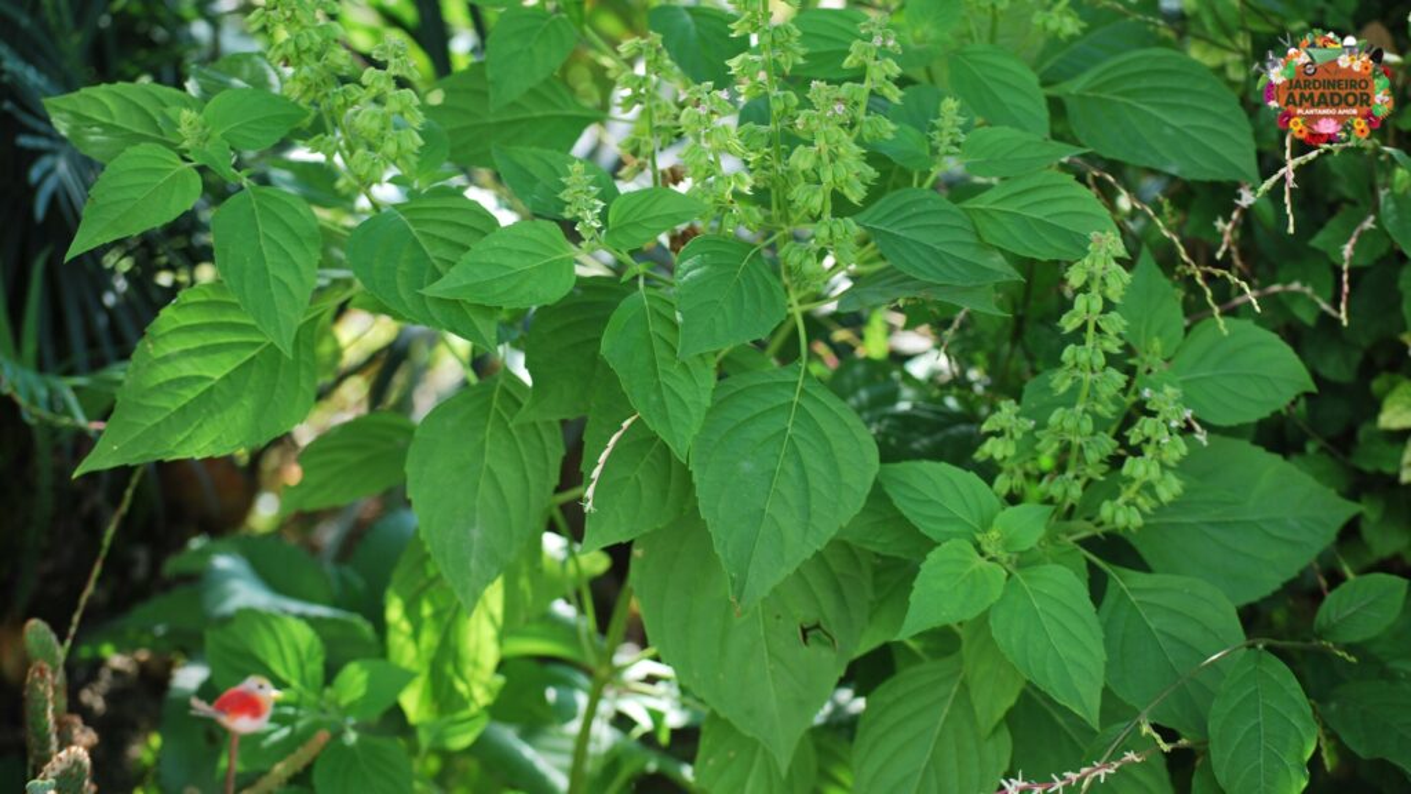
To fit around the green stem near (597, 689), the fingers should spread 0.3 inches.
The real-world width of the green leaf near (751, 632) is close to 4.1 inches.
The depth of the green stem near (597, 689) is 49.9 inches.
From where the picture was taken, the green leaf near (751, 632) is about 43.6 inches away.
